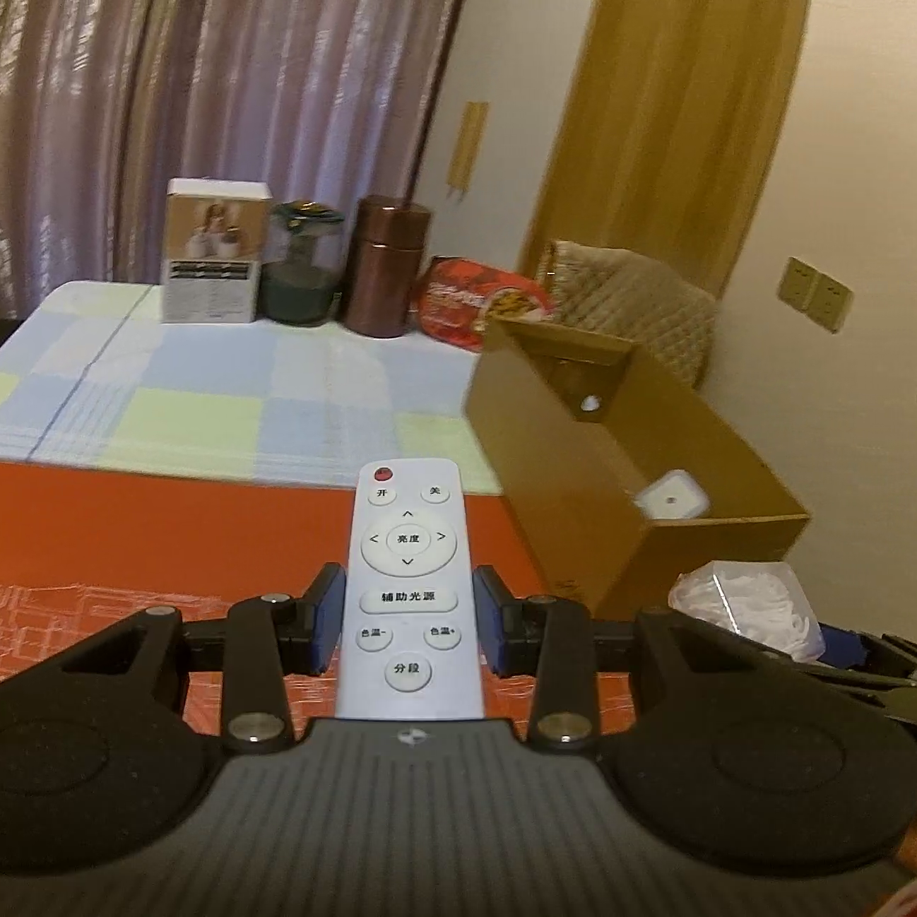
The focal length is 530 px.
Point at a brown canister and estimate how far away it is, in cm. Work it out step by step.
Pixel: (387, 249)
Edge pixels: (347, 259), (418, 275)
Size in the image = sqrt((418 - 347)**2 + (275 - 259)**2) = 73 px
Physical size ~ 10.3 cm
Depth = focal length * physical size / size in the image = 530 * 10.3 / 73 = 74.8 cm
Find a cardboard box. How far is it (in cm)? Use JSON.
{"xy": [571, 468], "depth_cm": 39.9}
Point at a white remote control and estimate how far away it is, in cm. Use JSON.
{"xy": [410, 647], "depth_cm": 13.3}
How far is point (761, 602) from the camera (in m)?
0.190
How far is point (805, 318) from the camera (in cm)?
78.2
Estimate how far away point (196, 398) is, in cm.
53.4
